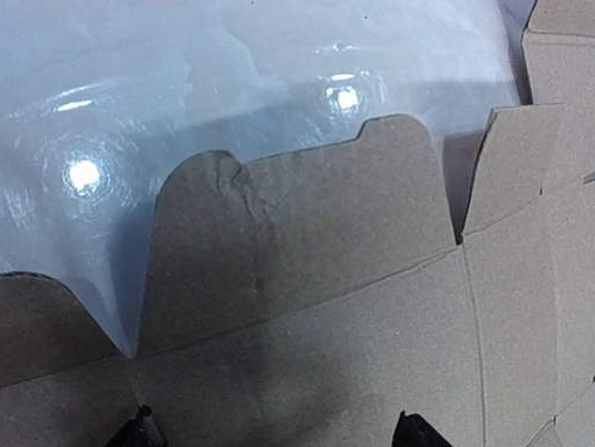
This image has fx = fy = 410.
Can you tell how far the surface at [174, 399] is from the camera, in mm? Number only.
94
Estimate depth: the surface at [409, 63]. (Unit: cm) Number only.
12.6
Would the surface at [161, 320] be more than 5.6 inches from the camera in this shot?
no
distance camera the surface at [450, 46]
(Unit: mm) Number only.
134
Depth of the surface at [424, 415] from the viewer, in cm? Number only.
12.2
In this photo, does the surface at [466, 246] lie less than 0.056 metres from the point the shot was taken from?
no
